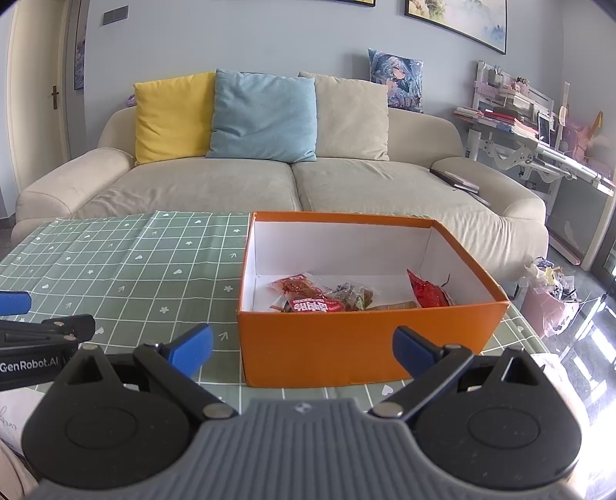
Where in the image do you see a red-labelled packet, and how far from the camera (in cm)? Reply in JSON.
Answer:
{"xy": [312, 304], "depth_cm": 35.3}

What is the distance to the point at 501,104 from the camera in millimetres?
1302

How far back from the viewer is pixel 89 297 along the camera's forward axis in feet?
1.254

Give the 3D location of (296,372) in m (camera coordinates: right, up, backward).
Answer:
(-0.009, -0.116, -0.282)

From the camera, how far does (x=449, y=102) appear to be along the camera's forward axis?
1421 millimetres

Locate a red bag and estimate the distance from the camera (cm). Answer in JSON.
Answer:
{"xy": [429, 294], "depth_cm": 35.0}

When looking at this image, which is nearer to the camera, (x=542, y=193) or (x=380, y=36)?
(x=380, y=36)

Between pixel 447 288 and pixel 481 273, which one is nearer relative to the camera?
pixel 481 273

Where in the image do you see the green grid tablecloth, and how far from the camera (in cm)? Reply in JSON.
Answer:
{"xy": [127, 265], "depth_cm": 46.6}

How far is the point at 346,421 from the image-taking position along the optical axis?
51 millimetres

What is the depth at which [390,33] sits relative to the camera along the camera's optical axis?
118.1 centimetres

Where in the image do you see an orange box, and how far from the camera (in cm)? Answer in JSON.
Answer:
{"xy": [347, 350], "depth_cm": 26.8}

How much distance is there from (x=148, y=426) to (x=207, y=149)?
4.063ft

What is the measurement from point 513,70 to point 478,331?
2123 mm

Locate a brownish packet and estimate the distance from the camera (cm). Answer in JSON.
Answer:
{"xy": [354, 294], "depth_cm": 37.9}

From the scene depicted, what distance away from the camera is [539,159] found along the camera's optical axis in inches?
40.32

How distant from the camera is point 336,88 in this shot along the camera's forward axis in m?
1.124

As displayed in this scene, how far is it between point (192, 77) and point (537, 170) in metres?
2.062

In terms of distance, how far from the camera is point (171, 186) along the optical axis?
800 mm

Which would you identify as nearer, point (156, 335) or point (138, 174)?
point (156, 335)

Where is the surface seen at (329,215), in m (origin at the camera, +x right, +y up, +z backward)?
(0.037, 0.064, -0.418)

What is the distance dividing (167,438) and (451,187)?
116.6cm
